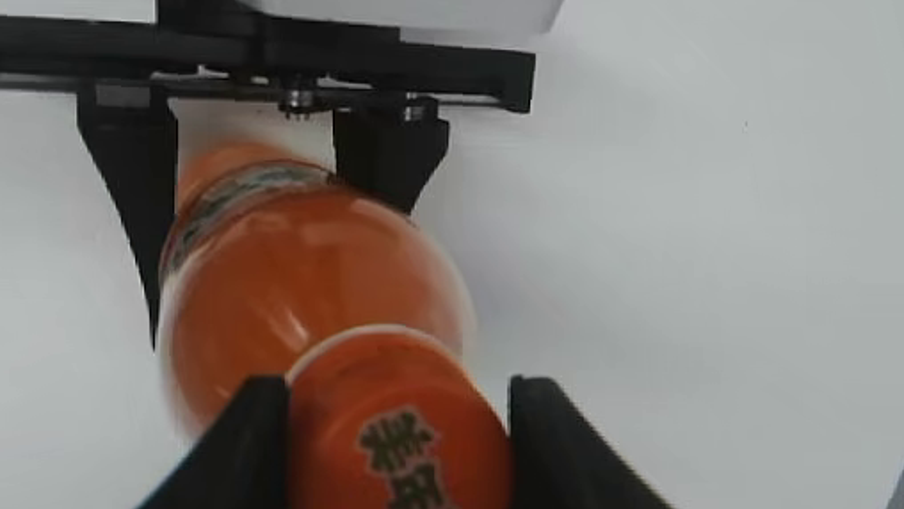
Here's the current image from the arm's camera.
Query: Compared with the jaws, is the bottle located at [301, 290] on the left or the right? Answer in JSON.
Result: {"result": "left"}
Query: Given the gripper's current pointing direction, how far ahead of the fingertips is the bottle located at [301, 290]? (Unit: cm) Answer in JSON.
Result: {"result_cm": 2.7}
